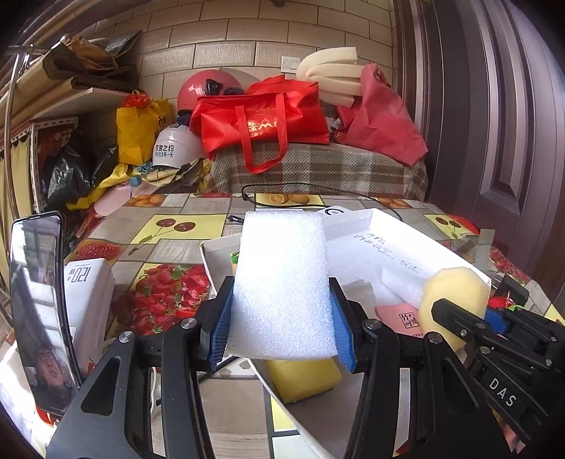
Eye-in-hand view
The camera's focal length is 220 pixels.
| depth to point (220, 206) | 45.4 cm. |
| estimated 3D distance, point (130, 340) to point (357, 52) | 120.0 cm. |
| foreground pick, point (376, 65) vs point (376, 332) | Point (376, 332). |
